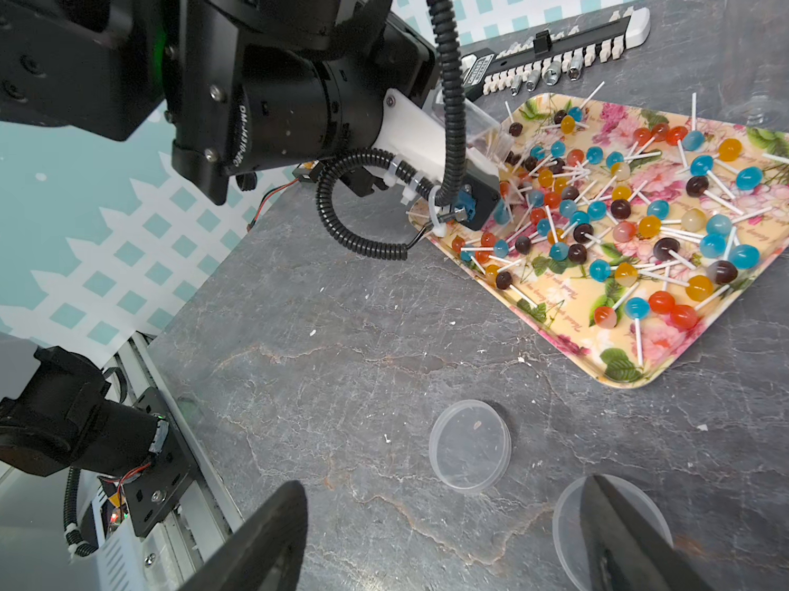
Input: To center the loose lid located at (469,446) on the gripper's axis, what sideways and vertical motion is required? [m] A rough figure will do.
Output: 0.02 m right, 0.10 m down
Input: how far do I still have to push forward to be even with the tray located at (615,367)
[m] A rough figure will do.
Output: 0.13 m
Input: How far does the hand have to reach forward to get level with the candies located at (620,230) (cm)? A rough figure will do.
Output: 20 cm
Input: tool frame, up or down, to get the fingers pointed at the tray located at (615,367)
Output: down
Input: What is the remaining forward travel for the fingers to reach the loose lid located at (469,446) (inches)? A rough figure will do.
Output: 5 in
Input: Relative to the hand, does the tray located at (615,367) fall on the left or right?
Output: right
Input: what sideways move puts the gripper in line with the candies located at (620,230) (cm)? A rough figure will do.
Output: 13 cm right
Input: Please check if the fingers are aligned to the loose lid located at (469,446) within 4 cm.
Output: no
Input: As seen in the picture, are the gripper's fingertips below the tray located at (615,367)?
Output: yes
